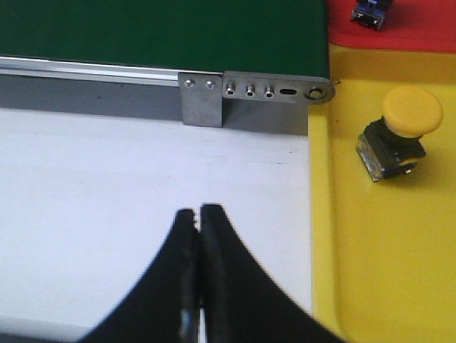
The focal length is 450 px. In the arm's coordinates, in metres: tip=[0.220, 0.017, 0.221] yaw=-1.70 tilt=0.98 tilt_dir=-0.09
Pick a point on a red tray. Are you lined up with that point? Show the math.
Red tray: pixel (441, 12)
Spot straight below the gripper: below the picture
Gap right in the picture ≈ 0.225 m
Gap up in the picture ≈ 0.301 m
Picture right, in the arm's axes = (cos(yaw), sin(yaw)) = (cos(-1.70), sin(-1.70)) = (-0.129, -0.992)
Picture up, in the arm's axes = (-sin(yaw), cos(yaw)) = (0.992, -0.129)
Move = gap right × picture right + gap up × picture up = 0.225 × (-0.129, -0.992) + 0.301 × (0.992, -0.129) = (0.270, -0.262) m
New position = tip + move = (0.220, 0.017) + (0.270, -0.262) = (0.490, -0.245) m
Length of the move = √(0.270² + (-0.262)²) = 0.376 m
Lined up (within 0.02 m)? 0.376 ≥ 0.02, so no
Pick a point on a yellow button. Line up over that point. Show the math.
Yellow button: pixel (412, 110)
Spot straight below the gripper: below the picture
Gap right in the picture ≈ 0.129 m
Gap up in the picture ≈ 0.134 m
Picture right, in the arm's axes = (cos(yaw), sin(yaw)) = (cos(-1.70), sin(-1.70)) = (-0.129, -0.992)
Picture up, in the arm's axes = (-sin(yaw), cos(yaw)) = (0.992, -0.129)
Move = gap right × picture right + gap up × picture up = 0.129 × (-0.129, -0.992) + 0.134 × (0.992, -0.129) = (0.116, -0.145) m
New position = tip + move = (0.220, 0.017) + (0.116, -0.145) = (0.336, -0.128) m
Length of the move = √(0.116² + (-0.145)²) = 0.186 m
Already lined up (within 0.02 m)? 0.186 ≥ 0.02, so no
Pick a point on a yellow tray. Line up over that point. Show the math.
Yellow tray: pixel (404, 244)
Spot straight below the gripper: below the picture
Gap right in the picture ≈ 0.129 m
Gap up in the picture ≈ 0.073 m
Picture right, in the arm's axes = (cos(yaw), sin(yaw)) = (cos(-1.70), sin(-1.70)) = (-0.129, -0.992)
Picture up, in the arm's axes = (-sin(yaw), cos(yaw)) = (0.992, -0.129)
Move = gap right × picture right + gap up × picture up = 0.129 × (-0.129, -0.992) + 0.073 × (0.992, -0.129) = (0.056, -0.137) m
New position = tip + move = (0.220, 0.017) + (0.056, -0.137) = (0.276, -0.120) m
Length of the move = √(0.056² + (-0.137)²) = 0.148 m
Already lined up (within 0.02 m)? 0.148 ≥ 0.02, so no
